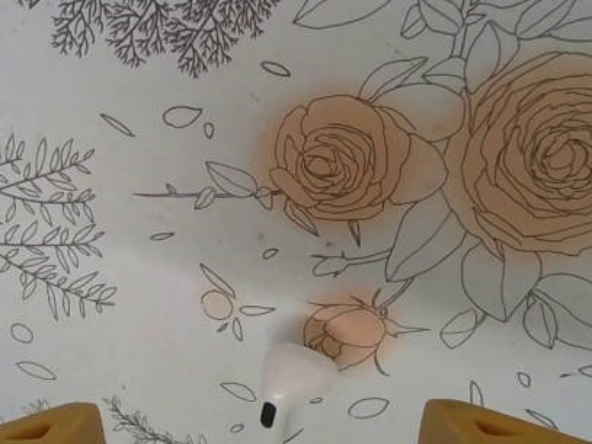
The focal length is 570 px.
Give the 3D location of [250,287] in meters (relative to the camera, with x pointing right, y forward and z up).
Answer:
(-0.010, 0.130, -0.015)

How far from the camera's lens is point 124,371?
14.4 centimetres

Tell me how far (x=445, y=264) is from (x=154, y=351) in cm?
7.2

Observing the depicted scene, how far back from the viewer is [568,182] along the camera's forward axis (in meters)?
0.111

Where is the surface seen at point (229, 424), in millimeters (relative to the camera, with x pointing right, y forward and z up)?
(-17, 143, -51)

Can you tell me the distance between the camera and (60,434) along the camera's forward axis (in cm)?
7.6

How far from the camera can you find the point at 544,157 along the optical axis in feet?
0.362

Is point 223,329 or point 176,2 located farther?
point 223,329

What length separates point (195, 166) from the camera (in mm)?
122

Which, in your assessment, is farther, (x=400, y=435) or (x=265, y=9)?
(x=400, y=435)

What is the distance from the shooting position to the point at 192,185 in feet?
0.406

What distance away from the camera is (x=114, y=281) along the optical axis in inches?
5.33

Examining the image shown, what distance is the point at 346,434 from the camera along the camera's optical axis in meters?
0.138

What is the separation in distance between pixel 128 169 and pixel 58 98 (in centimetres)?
2.2

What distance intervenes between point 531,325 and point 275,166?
6.2cm

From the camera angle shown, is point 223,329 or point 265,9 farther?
point 223,329

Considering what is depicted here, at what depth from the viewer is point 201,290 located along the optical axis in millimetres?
132

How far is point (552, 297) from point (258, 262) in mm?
61

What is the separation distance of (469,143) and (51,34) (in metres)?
0.089

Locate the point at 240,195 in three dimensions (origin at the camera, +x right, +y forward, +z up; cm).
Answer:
(-1.2, 12.3, 0.6)

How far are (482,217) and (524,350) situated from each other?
3.1 cm
